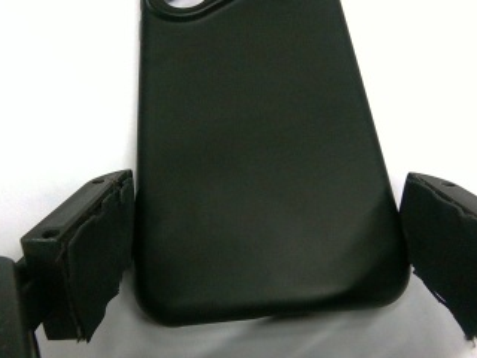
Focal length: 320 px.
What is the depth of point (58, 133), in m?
0.11
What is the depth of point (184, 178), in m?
0.09
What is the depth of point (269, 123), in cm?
9.3
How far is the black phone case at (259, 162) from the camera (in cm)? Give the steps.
Physical size ≈ 6.8 cm
Opposite edges: (139, 162), (382, 162)
Size in pixels = 382 − 139 = 243 px
Depth = focal length × physical size / size in pixels = 320 × 6.8 / 243 = 9.0 cm
